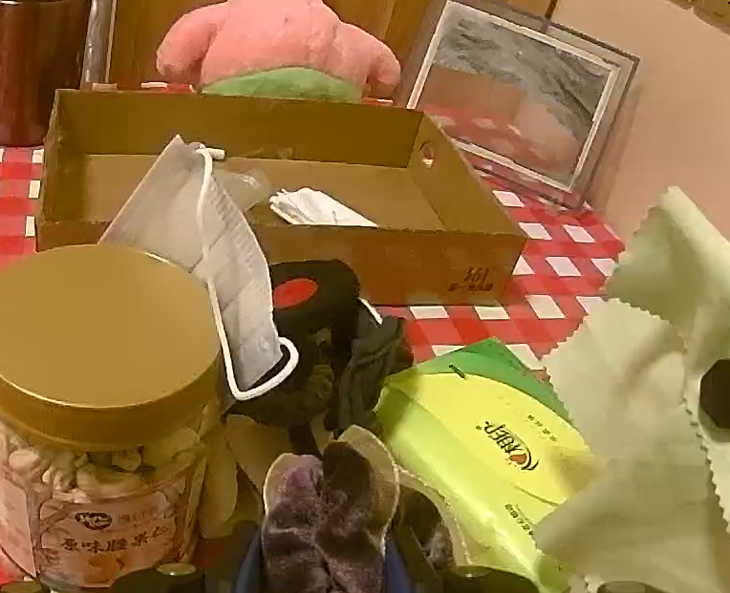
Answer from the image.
Q: If I'm looking through this camera, how far away is the green tissue pack @ (480,451)? Use millimetres.
A: 301 mm
Q: Has the gold-lidded nut jar @ (96,411) got more than 330 mm of space between it and the camera? (Y/N)
A: N
Q: What is the depth value of the grey face mask @ (211,240)? Use millimetres.
A: 254 mm
Q: distance the brown cardboard tray @ (460,240) and the purple velvet scrunchie @ (326,554)
Use millimetres.
A: 385 mm
Q: How far does the camera sit from the brown canister @ (32,29)? Use millimetres.
A: 525 mm
Q: How far does the camera sit from the brown cardboard tray @ (460,240)? Use millimetres.
A: 493 mm
Q: How far do you reckon the point at (74,256) is from the grey face mask @ (211,240)? Use millimetres.
A: 59 mm
Q: Distance from the gold-lidded nut jar @ (96,411) to the green tissue pack @ (480,451)? Use millimetres.
A: 165 mm
